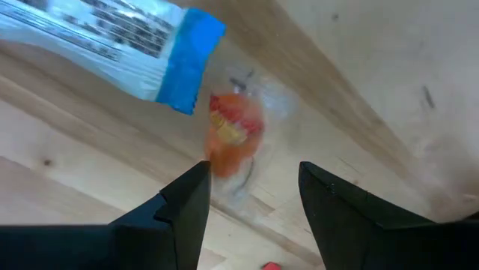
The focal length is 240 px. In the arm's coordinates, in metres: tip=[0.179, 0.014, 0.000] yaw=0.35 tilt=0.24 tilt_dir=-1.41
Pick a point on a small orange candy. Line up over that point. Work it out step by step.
Small orange candy: at (233, 134)
Going straight down, the gripper lands at: (260, 160)
Offset right in the image ≈ -0.014 m
Offset up in the image ≈ 0.015 m
Image right, in the arm's axes = (cos(yaw), sin(yaw)) = (cos(0.35), sin(0.35)) = (0.939, 0.343)
Image up, in the arm's axes = (-sin(yaw), cos(yaw)) = (-0.343, 0.939)
Move = offset right * image right + offset up * image up = -0.014 * (0.939, 0.343) + 0.015 * (-0.343, 0.939) = (-0.018, 0.009) m
New position = tip + move = (0.179, 0.014) + (-0.018, 0.009) = (0.161, 0.023) m
Distance to move = sqrt((-0.018)^2 + 0.009^2) = 0.02012 m
Lined up before the move (within 0.02 m)? 0.02012 >= 0.02, so no
